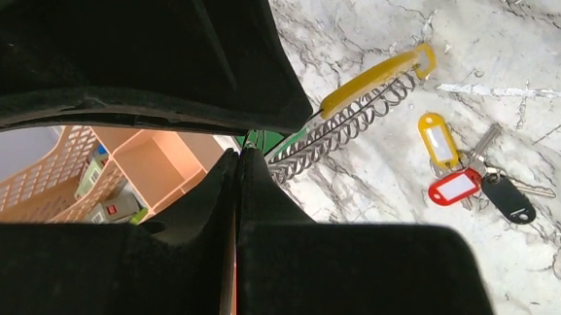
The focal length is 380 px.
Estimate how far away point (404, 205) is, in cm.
36.0
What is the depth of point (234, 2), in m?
0.114
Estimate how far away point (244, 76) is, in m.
0.114
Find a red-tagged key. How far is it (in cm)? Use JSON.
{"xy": [458, 185], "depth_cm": 32.0}
